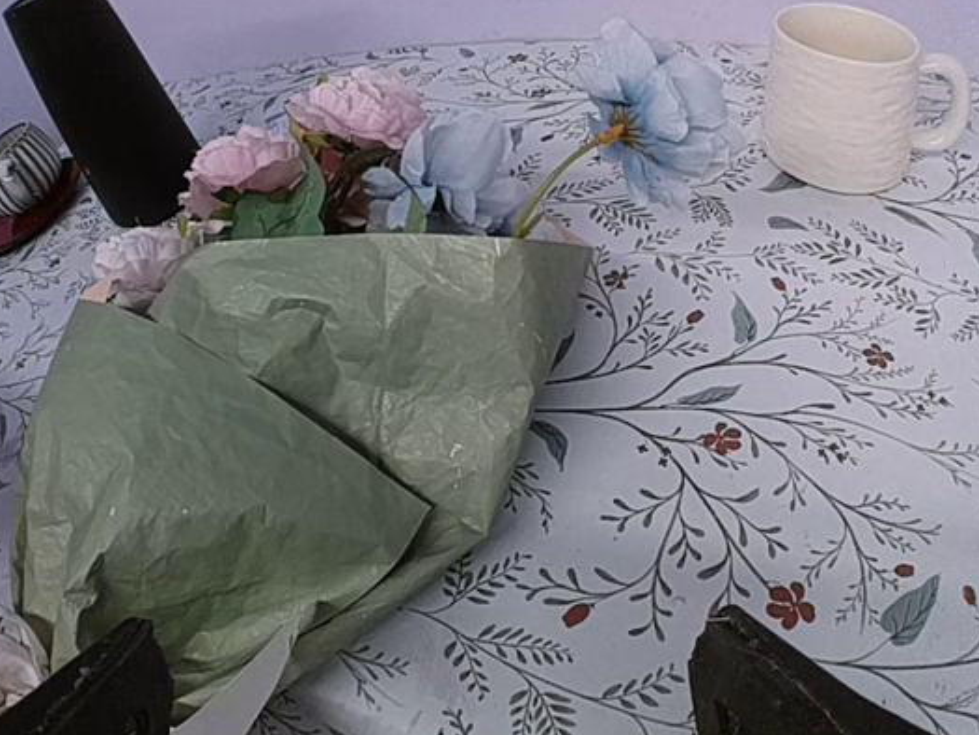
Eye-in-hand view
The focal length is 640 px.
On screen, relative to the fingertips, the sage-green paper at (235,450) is higher.
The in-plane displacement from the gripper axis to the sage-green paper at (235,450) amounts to 2.5 inches left and 1.3 inches down.
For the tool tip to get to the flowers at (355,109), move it 1.2 inches left, 2.5 inches up and 8.5 inches forward.
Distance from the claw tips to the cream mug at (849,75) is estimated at 12.9 inches.
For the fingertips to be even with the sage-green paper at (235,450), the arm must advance 4.1 inches.
